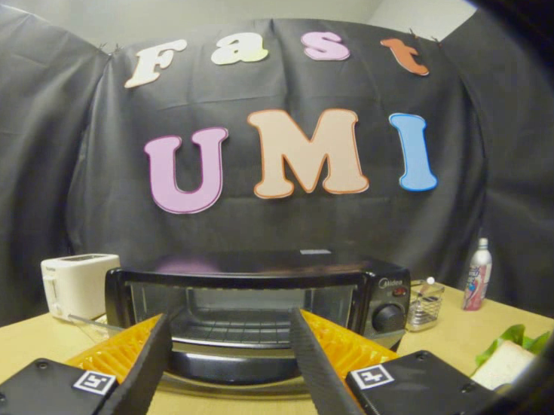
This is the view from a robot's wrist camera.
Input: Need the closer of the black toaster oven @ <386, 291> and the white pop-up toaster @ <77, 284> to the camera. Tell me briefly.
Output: The black toaster oven, by the look of it.
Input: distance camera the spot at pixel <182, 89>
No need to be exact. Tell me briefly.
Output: It's roughly 79 centimetres from the lens.
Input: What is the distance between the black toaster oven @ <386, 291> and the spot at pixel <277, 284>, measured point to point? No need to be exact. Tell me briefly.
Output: About 11 centimetres, straight-line.
